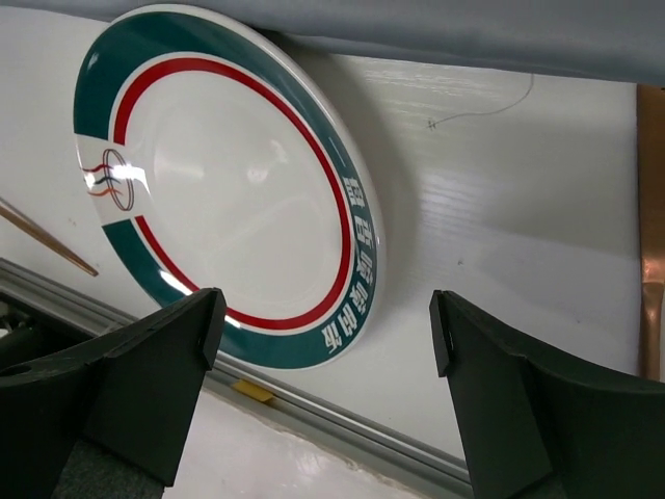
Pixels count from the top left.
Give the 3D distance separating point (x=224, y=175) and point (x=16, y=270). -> 0.364 meters
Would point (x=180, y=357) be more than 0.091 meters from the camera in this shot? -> Yes
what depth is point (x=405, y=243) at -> 0.191 meters
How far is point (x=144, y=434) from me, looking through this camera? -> 0.097 meters
